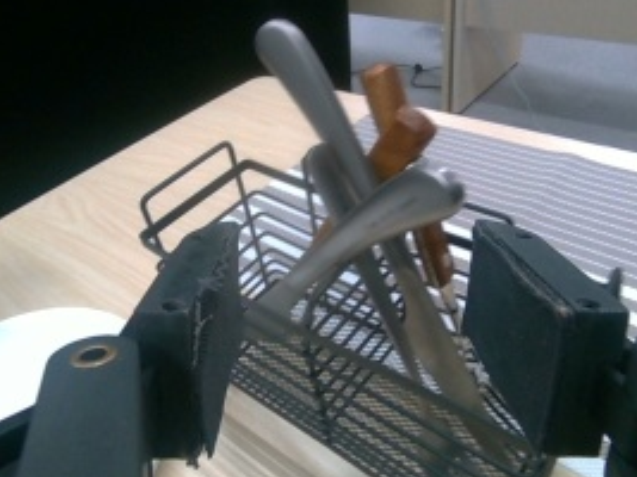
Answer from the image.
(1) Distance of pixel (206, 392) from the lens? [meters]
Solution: 0.076m
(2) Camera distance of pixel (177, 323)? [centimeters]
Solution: 7.0cm
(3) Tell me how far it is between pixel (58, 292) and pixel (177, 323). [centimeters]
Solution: 41.9cm
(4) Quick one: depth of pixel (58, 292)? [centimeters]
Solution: 43.5cm
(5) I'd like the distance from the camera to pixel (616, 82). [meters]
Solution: 1.981m
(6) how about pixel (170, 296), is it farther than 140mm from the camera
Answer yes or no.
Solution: no
